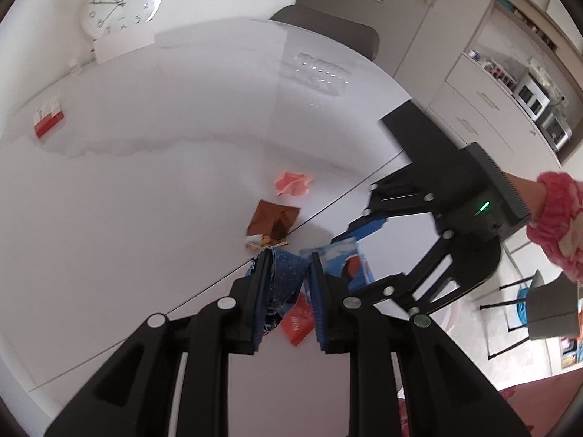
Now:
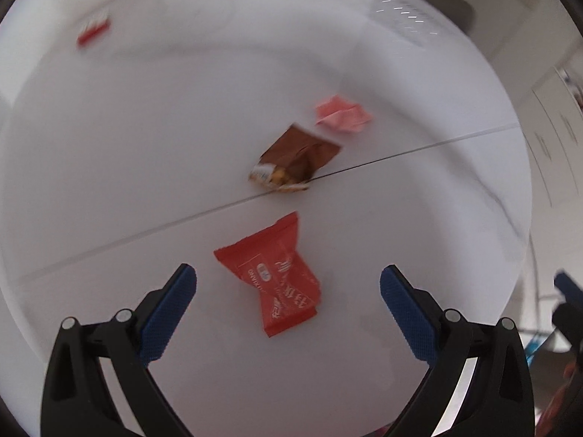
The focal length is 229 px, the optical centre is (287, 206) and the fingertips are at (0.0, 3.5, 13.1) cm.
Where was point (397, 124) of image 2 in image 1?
[332, 175]
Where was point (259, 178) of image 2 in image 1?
[253, 246]
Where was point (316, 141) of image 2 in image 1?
[282, 209]
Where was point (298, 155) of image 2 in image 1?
[275, 223]
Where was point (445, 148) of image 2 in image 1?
[371, 179]
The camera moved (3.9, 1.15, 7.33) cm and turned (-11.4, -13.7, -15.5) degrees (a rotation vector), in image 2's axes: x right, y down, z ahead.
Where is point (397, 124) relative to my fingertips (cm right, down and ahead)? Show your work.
In image 1: (332, 175)
Lens distortion: too large to triangulate
Depth by eye ≈ 21.0 cm
Right of the camera ≈ 11.5 cm
Down from the camera ≈ -8.6 cm
Offset = (right, down, depth) − fingertips = (11.5, -8.6, 21.0) − (0.0, 3.5, 13.1) = (11.5, -12.1, 7.9) cm
Would the fingertips close on that exact spot? no
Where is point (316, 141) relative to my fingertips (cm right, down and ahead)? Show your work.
In image 1: (282, 209)
Lens distortion: small
Without the rotation = (282, 209) rotated by (11.4, 13.7, 15.5) degrees = (343, 169)
Shift in y = 169 − 141 = 28 px
Pixels from centre = 169 − 206 = -37 px
Depth = (focal length × move down − pixels from centre × move ahead) ÷ shift = (229 × 1.15 − (-37) × 7.33) ÷ 28 = (263.35 − (-271.21)) ÷ 28 = 534.56 ÷ 28 = 19.1 cm
Right of the camera ≈ 2.4 cm
Down from the camera ≈ -5.6 cm
Offset = (right, down, depth) − fingertips = (2.4, -5.6, 19.1) − (0.0, 3.5, 13.1) = (2.4, -9.1, 6.0) cm
Would the fingertips close on that exact spot? no
